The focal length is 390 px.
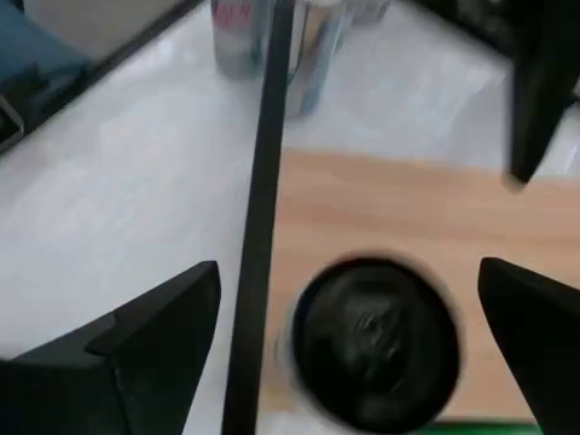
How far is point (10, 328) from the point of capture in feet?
0.99

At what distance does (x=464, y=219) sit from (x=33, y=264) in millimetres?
349

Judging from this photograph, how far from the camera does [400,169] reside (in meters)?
0.32

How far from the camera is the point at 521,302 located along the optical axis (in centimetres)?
8.6

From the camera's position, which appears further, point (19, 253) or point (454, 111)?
point (454, 111)

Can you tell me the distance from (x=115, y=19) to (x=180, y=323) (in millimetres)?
431

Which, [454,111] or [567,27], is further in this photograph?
[454,111]

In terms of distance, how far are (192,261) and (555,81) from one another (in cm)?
28.0

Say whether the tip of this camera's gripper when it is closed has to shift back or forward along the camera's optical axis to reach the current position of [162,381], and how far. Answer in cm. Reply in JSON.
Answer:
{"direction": "back", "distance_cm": 3.4}

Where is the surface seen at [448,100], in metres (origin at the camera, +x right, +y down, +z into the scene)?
(0.174, -0.128, 0.417)

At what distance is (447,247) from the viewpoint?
304 millimetres

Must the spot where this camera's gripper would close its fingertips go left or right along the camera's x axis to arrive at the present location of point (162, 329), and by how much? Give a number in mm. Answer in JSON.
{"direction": "left", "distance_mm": 40}

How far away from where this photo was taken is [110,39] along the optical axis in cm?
40.1

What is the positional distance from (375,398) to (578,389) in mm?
60

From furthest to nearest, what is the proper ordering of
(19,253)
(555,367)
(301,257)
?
(19,253), (301,257), (555,367)

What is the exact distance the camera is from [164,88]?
0.39m

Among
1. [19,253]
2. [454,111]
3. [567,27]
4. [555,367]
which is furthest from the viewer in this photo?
[454,111]

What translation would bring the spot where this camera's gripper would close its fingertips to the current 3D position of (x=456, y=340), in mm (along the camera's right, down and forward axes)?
(38, 22, 16)

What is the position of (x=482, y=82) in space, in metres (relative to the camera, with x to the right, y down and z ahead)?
(0.221, -0.154, 0.433)

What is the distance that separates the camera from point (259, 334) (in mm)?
145

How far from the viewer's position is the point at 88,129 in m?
0.37

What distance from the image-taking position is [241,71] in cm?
39.4

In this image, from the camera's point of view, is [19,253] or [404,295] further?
[19,253]

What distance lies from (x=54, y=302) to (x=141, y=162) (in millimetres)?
134

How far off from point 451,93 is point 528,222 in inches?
6.97

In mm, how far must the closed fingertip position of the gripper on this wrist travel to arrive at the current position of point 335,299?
22

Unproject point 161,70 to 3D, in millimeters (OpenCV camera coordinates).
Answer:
(-128, -147, 397)
